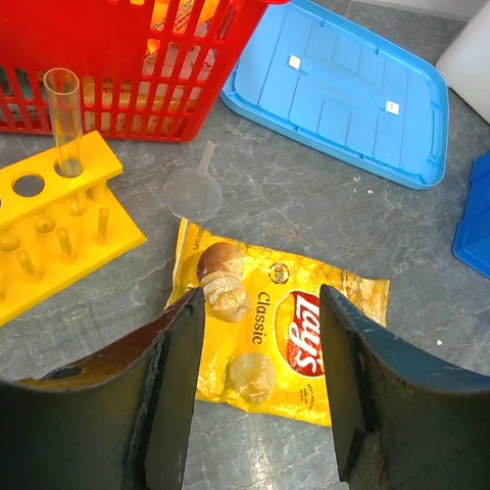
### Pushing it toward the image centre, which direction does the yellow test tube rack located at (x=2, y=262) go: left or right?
right

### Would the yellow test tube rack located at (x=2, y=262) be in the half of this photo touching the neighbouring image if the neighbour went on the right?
no

